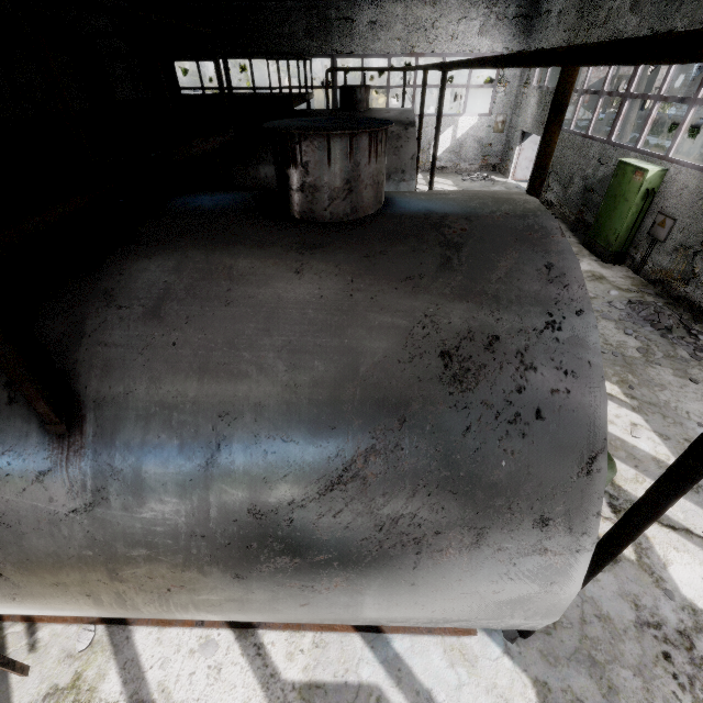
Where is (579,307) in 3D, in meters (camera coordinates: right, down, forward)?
(1.15, -0.23, 1.78)

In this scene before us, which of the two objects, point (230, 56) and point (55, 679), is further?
point (230, 56)

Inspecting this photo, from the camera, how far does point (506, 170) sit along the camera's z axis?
1842 cm

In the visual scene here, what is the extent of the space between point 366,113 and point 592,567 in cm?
906

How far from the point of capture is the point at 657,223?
8.94 metres

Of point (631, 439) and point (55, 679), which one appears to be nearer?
point (55, 679)

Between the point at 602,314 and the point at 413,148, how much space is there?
571cm

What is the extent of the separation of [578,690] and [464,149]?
21.5m

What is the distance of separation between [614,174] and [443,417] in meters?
12.0

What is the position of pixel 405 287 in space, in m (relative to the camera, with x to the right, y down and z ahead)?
(0.29, -0.34, 1.85)

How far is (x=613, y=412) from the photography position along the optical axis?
5785 mm

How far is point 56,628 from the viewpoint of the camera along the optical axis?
3586 millimetres

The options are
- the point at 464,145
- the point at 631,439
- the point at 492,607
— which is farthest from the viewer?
the point at 464,145

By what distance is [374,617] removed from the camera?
7.07 ft

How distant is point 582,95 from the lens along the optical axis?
1227 cm

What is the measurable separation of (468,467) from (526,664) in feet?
10.3

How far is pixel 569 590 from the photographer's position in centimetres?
186

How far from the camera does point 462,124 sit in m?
18.3

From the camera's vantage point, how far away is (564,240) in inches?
78.6

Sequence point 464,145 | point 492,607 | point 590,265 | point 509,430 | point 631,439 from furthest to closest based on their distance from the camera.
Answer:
point 464,145
point 590,265
point 631,439
point 492,607
point 509,430

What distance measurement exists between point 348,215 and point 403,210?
1.23ft

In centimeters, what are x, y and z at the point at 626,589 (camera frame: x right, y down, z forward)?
(299, 258, 382)

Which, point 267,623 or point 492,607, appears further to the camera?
point 267,623
